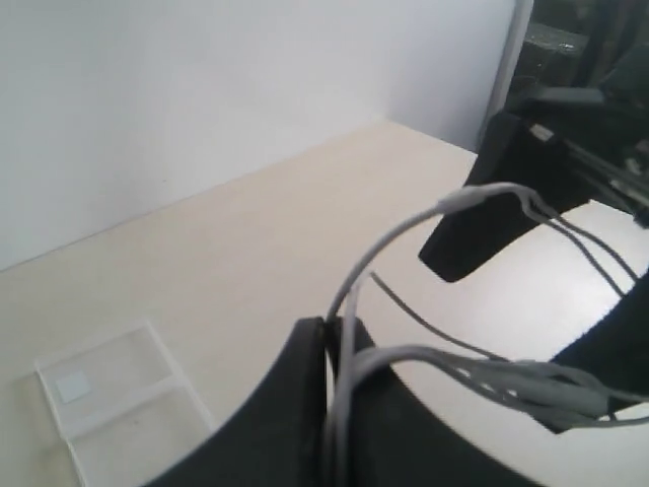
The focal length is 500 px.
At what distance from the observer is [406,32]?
1.008m

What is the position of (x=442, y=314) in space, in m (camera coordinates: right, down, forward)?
(0.144, 0.112, 0.600)

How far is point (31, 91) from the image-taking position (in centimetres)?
53.3

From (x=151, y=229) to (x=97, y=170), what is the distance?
0.348 ft

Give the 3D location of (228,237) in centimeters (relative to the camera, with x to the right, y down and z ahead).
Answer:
(-13.1, 2.4, 69.1)

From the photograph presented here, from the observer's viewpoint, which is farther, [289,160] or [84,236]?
[289,160]

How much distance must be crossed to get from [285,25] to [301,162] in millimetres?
237

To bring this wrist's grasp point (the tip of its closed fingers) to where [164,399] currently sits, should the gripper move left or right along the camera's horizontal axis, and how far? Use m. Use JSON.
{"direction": "left", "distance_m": 0.150}

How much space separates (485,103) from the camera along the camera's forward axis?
148.3 centimetres

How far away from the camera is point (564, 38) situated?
10.621 ft

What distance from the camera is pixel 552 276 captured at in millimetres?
681

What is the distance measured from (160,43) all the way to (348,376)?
0.620m

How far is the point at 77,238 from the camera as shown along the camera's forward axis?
0.656 m

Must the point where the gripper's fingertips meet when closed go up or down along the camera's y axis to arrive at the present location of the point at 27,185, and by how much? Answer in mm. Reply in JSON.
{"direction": "up", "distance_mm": 72}

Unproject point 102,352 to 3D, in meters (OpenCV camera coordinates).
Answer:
(-0.224, 0.134, 0.512)

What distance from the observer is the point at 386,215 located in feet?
2.543

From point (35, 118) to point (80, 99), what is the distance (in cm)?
5.2

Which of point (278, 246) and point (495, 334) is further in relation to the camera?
point (278, 246)

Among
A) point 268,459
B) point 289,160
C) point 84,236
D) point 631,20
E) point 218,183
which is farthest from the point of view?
point 631,20

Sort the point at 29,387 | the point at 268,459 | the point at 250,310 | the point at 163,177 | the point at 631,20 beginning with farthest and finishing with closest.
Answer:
the point at 631,20, the point at 163,177, the point at 250,310, the point at 29,387, the point at 268,459

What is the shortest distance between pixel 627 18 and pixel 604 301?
81.84 inches

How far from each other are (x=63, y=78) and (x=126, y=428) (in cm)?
37.2

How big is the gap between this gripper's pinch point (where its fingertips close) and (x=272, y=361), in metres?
0.420

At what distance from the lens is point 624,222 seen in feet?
2.680

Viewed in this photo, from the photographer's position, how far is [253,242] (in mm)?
687

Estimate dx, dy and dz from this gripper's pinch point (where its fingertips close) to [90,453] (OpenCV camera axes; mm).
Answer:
(-197, 164, 305)

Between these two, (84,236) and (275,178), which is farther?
(275,178)
